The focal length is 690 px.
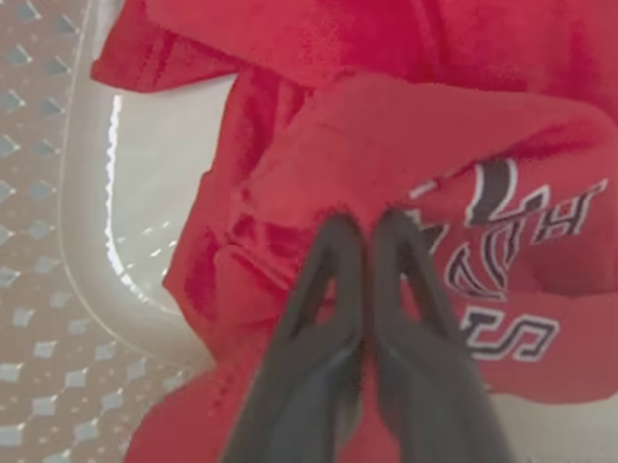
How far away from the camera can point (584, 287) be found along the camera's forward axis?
13.7 cm

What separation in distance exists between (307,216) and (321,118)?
0.017 m

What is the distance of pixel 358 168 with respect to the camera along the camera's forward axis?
0.103 metres

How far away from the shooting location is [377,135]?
10.7 centimetres

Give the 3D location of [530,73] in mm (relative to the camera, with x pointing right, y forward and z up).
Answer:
(49, 148, 35)

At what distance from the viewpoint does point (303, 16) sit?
160 mm

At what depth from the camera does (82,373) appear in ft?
0.667

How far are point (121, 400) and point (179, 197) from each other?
6.4 centimetres

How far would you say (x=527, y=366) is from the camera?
0.125 m

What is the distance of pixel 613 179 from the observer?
0.404 feet

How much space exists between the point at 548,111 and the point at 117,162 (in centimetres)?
15.1

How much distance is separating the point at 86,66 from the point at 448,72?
118 millimetres

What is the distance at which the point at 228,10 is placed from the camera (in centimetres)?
16.7

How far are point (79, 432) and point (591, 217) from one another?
0.136 metres

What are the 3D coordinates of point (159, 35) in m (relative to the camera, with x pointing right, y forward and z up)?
(-0.042, 0.200, 0.056)

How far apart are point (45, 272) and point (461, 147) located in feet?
0.484

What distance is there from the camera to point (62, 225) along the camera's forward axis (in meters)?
0.219

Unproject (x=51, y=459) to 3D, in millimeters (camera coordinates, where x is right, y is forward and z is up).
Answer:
(-60, 172, -53)
